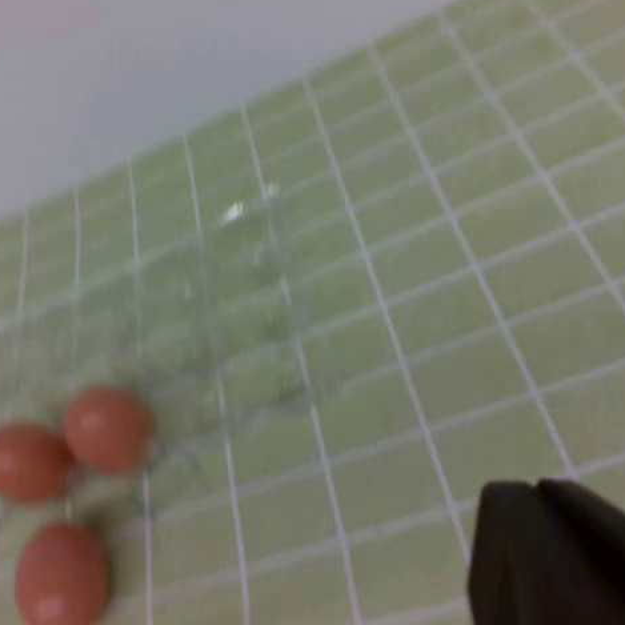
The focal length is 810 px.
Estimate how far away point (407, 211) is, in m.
0.449
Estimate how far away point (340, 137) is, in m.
0.512
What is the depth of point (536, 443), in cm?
34.1
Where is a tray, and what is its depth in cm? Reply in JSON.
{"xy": [164, 312], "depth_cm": 49.3}
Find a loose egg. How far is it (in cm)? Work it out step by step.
Location: (64, 572)
Edge pixels: (15, 574), (109, 574)
Size in the image = 109 − 15 = 94 px
True size ≈ 4.3 cm
Distance = focal length × true size / size in the image = 810 × 4.3 / 94 = 37.1 cm
